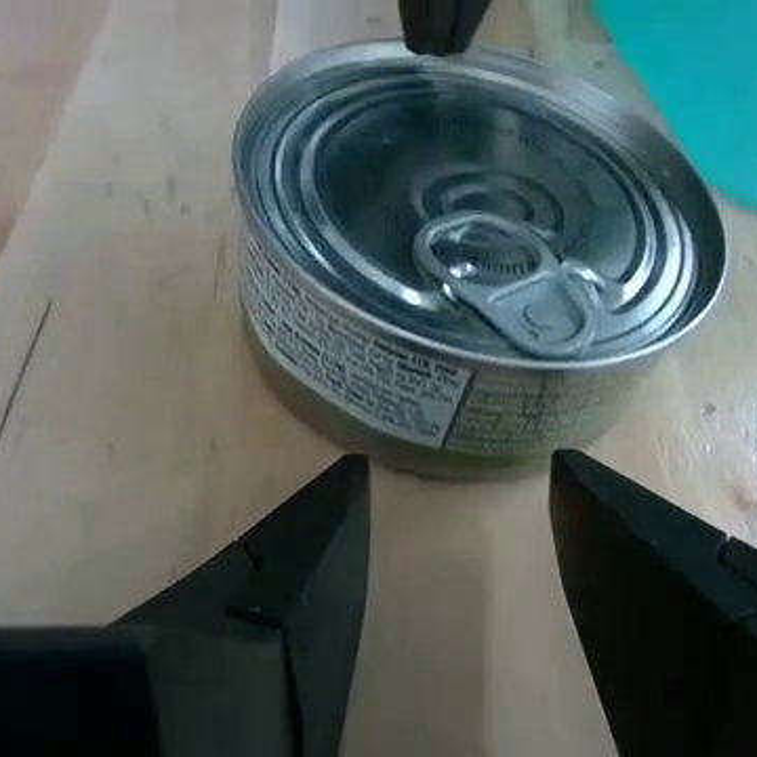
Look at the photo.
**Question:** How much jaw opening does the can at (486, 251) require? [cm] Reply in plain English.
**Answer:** The span of the can at (486, 251) from edge to edge is 7.9 cm.

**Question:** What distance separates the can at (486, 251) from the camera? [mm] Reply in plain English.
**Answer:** In this image, the depth of the can at (486, 251) is roughly 108 mm.

